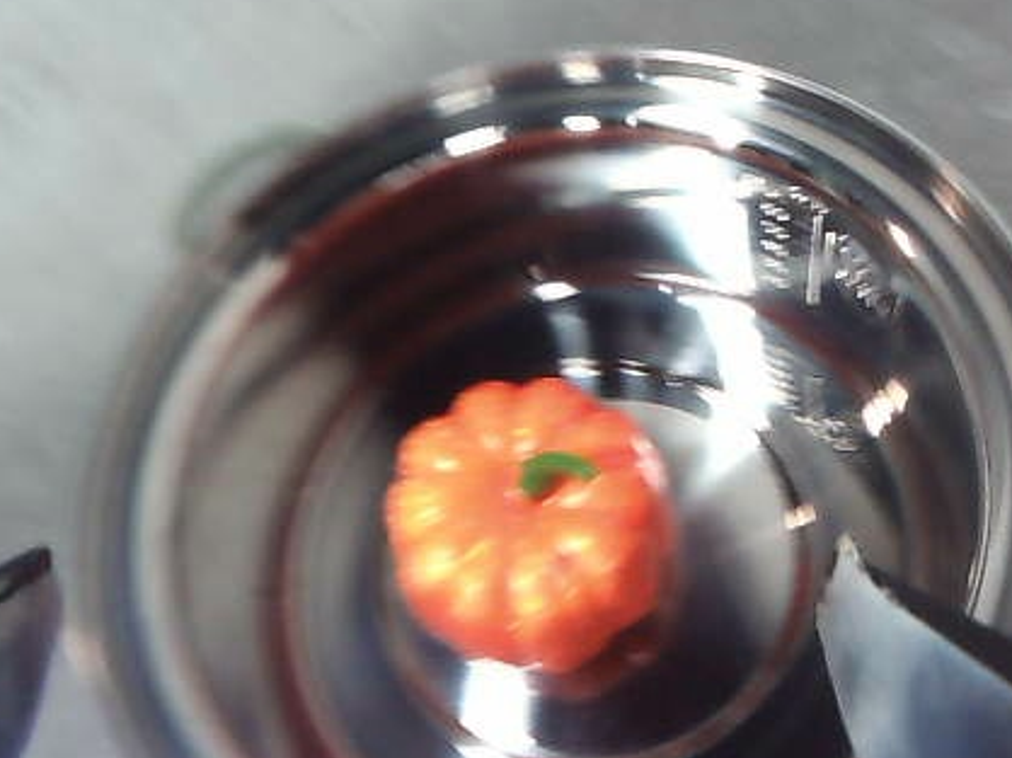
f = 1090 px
Quick check: width of the pumpkin (millimeters)?
About 79 millimeters, judging by the image.
